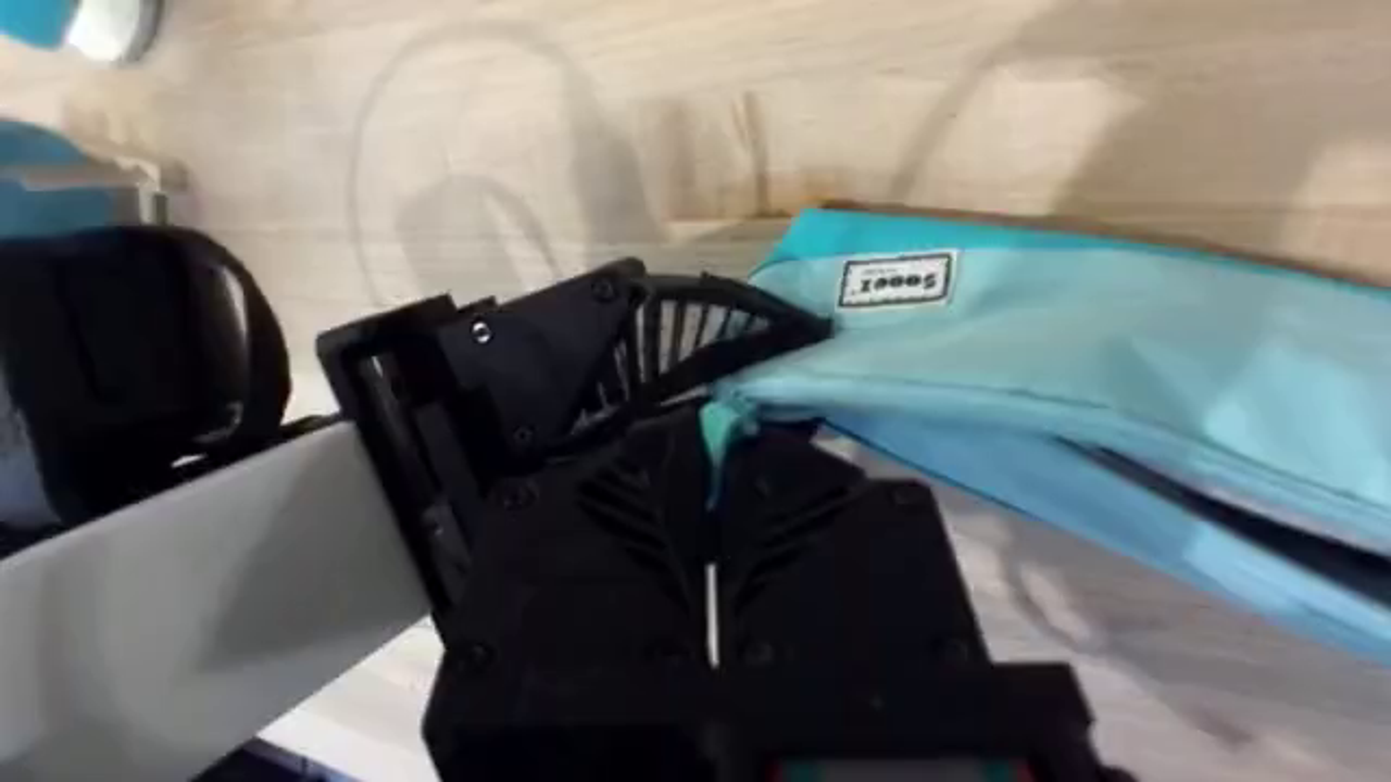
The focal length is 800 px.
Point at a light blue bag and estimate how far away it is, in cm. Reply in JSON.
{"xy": [1070, 333], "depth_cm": 20.7}
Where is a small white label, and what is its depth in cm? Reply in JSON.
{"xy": [905, 279], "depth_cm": 24.0}
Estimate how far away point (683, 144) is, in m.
0.307
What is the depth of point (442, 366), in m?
0.209
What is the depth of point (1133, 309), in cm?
20.5
